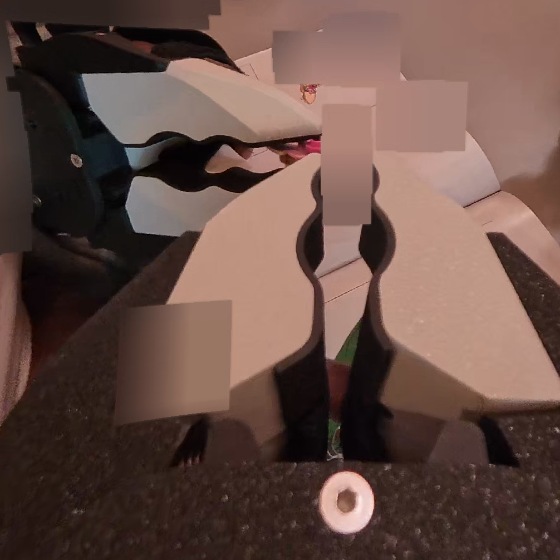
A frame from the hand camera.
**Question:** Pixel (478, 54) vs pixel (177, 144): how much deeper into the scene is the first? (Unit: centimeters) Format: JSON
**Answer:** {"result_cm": 7.6}

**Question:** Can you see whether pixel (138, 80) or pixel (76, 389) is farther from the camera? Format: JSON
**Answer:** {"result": "pixel (138, 80)"}

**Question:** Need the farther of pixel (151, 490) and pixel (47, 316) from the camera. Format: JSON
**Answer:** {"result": "pixel (47, 316)"}

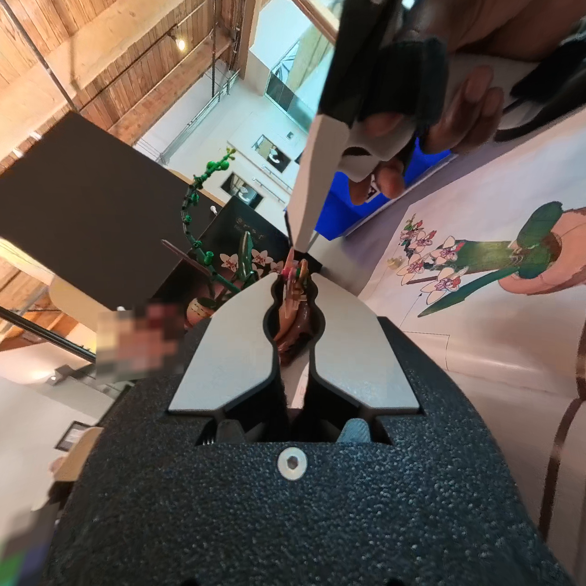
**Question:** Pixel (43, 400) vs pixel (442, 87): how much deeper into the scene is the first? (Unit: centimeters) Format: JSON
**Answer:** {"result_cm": 369.7}

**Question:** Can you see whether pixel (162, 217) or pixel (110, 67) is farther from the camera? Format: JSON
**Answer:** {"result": "pixel (110, 67)"}

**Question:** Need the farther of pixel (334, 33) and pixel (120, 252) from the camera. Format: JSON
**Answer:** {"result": "pixel (334, 33)"}

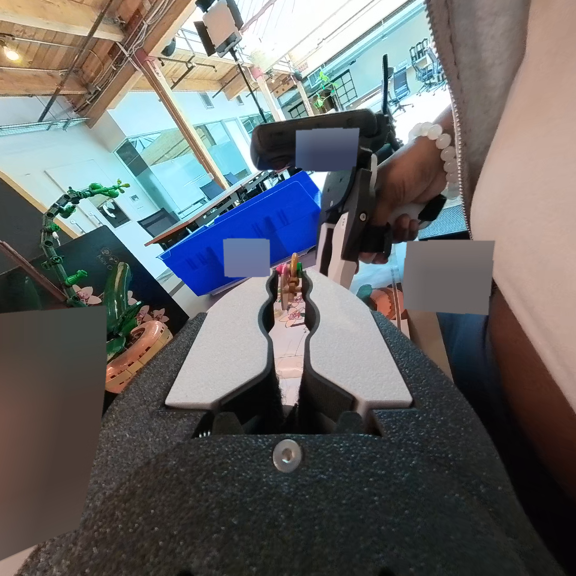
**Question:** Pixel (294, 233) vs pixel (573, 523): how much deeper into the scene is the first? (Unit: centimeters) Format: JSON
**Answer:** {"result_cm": 28.6}

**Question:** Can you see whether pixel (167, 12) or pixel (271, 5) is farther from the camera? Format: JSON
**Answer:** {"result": "pixel (271, 5)"}

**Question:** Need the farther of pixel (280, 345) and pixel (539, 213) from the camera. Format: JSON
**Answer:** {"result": "pixel (280, 345)"}

